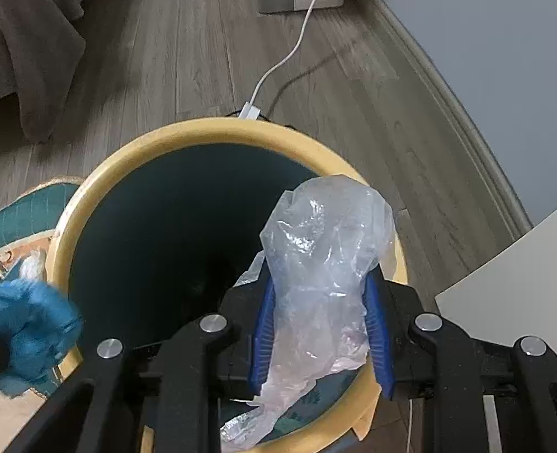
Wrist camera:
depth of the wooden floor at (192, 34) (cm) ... 74
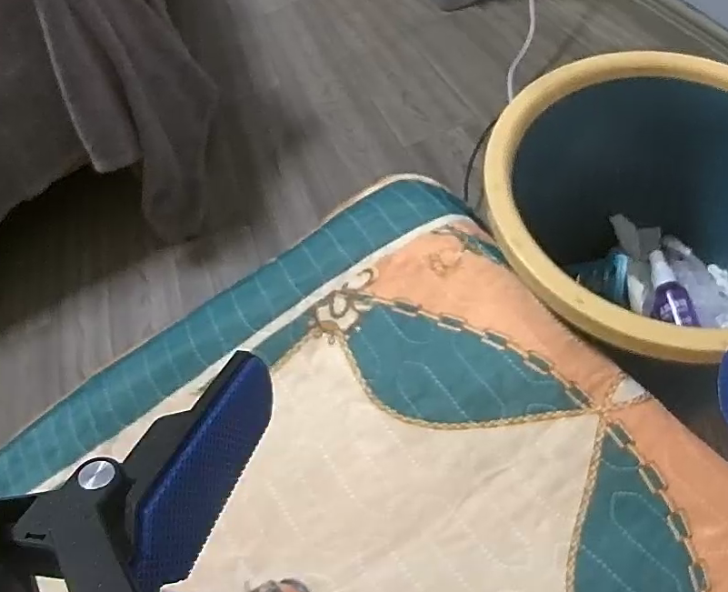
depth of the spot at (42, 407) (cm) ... 68
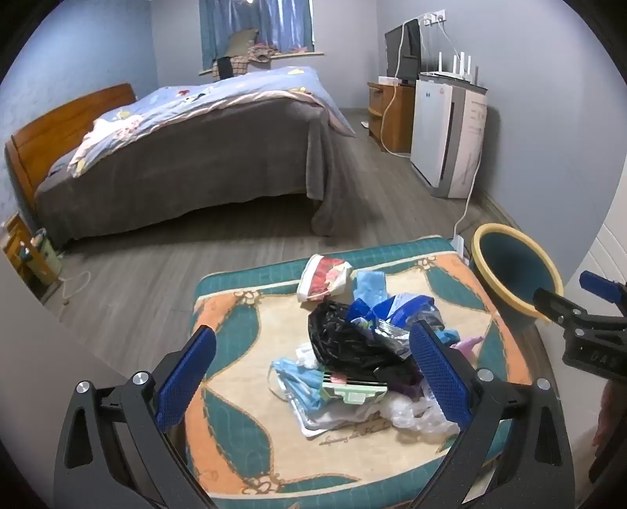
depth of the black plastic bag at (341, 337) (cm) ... 25
